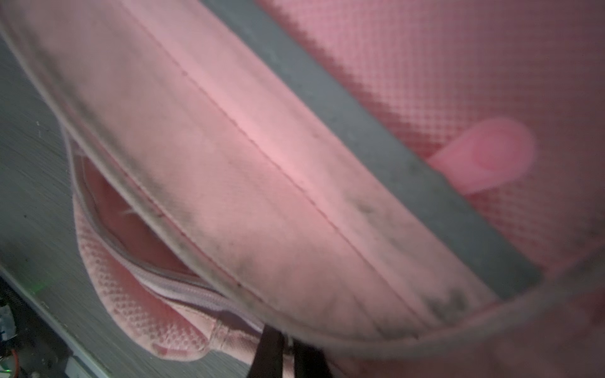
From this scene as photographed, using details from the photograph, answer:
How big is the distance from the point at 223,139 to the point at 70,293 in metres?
0.298

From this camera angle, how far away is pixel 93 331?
0.717 feet

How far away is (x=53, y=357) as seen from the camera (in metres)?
0.227

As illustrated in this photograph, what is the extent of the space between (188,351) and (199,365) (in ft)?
0.310

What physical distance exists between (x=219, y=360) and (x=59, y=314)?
0.679 ft

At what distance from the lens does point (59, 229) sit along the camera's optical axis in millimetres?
227

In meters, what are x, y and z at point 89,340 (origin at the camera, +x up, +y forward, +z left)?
(-0.148, 0.222, 0.211)

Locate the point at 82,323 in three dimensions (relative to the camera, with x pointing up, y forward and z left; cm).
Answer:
(-13.2, 22.3, 22.0)

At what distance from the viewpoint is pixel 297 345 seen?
0.073m

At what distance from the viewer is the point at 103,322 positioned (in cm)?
21.3

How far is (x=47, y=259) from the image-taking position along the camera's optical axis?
236mm

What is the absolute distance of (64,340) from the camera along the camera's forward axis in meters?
0.232

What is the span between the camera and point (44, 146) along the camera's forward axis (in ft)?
0.745

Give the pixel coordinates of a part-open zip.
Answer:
(183, 291)

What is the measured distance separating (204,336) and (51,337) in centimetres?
26.5
